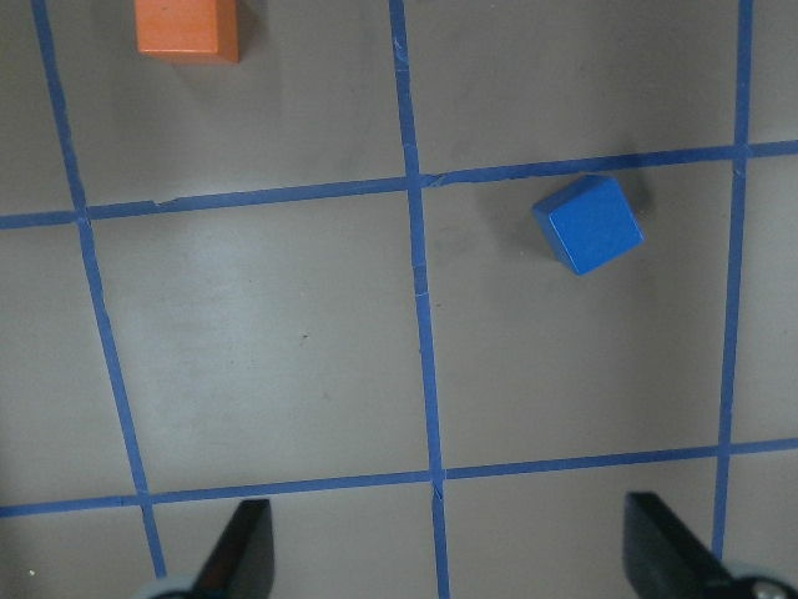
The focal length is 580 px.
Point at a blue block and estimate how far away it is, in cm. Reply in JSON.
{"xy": [589, 224], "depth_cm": 37.8}
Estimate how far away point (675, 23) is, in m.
0.396
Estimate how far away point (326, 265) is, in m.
0.437
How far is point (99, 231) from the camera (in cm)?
42.9
